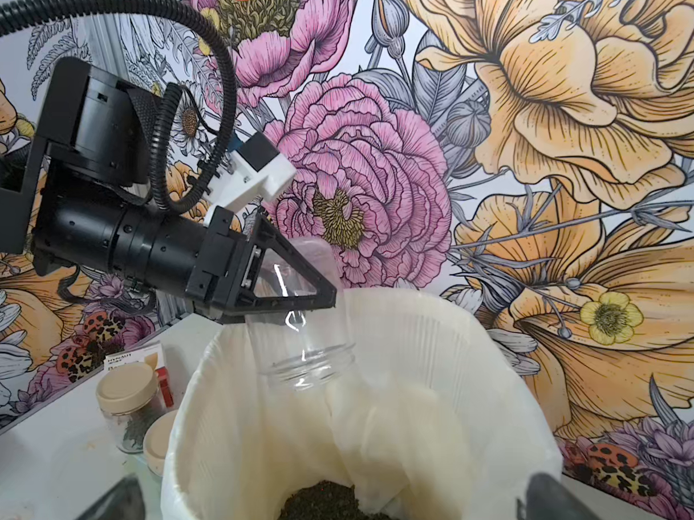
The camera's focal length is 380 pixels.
Straight-line range from the fingertips to the empty jar: twenty-one centimetres.
The horizontal offset in the image from the tool tip to the bin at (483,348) is twelve centimetres right.
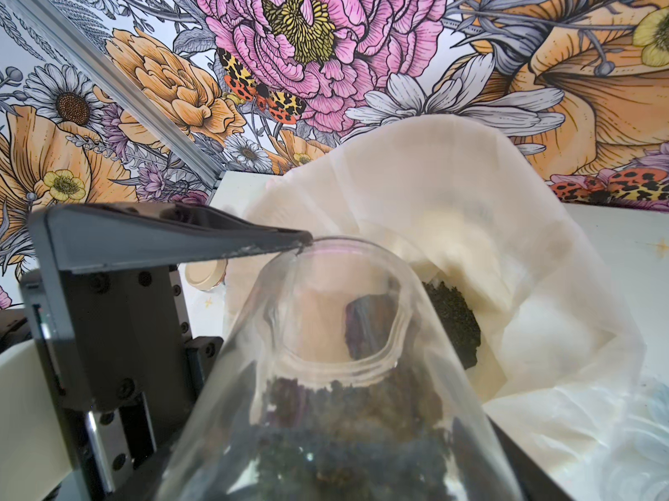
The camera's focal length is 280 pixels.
Straight-line range from the fingertips to the bag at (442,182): twenty-four centimetres.
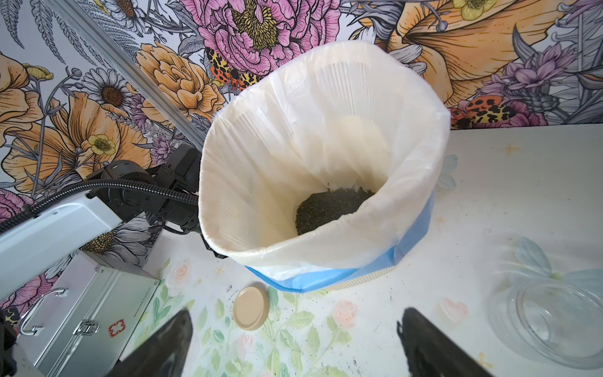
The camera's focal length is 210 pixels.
Straight-line range from the fingertips to the bag-lined bin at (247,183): twenty-six centimetres.
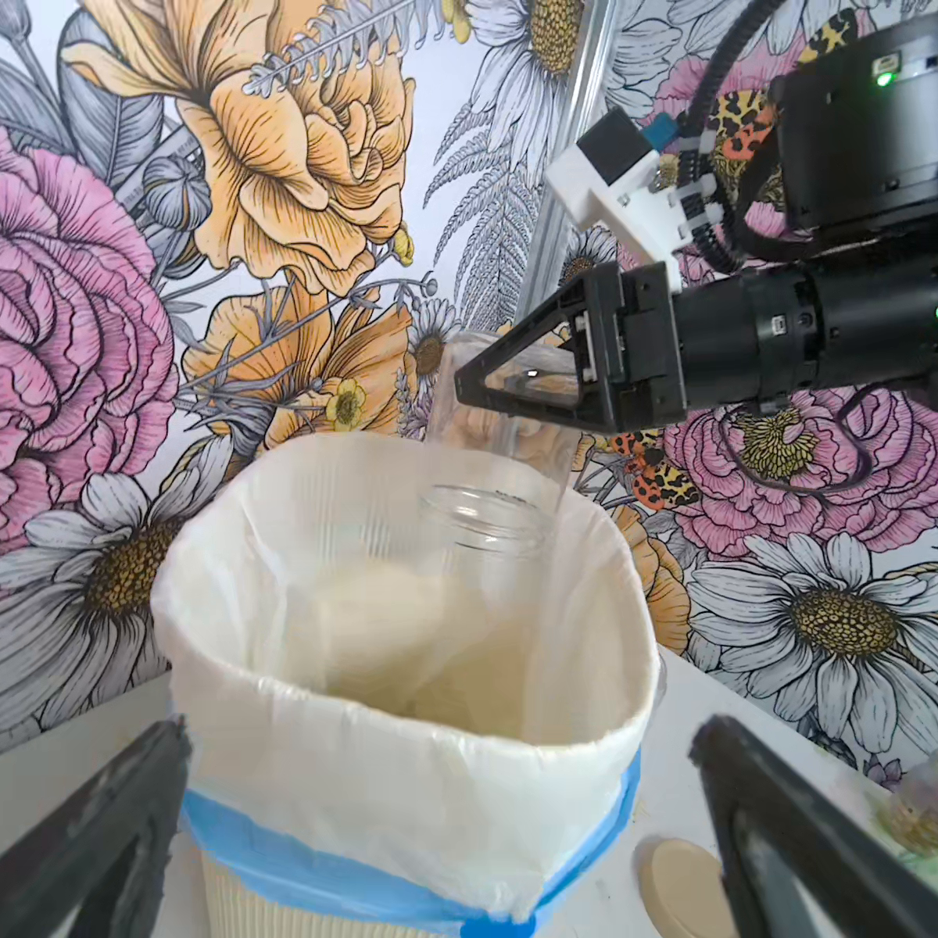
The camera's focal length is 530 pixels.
Straight-line range from the fingertips to the cream ribbed bin at (407,771): twelve centimetres.
